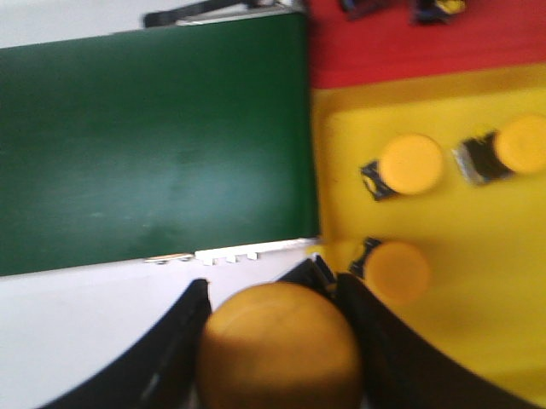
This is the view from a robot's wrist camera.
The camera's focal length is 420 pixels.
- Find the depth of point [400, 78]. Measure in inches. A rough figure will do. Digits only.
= 12
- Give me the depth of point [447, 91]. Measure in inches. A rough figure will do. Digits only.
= 13
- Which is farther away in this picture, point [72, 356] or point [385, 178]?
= point [72, 356]
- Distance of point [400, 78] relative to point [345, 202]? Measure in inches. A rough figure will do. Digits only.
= 4
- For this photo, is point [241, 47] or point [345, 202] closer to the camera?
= point [241, 47]
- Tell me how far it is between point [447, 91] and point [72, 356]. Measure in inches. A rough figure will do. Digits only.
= 14
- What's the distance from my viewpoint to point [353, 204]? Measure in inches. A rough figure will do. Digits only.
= 13
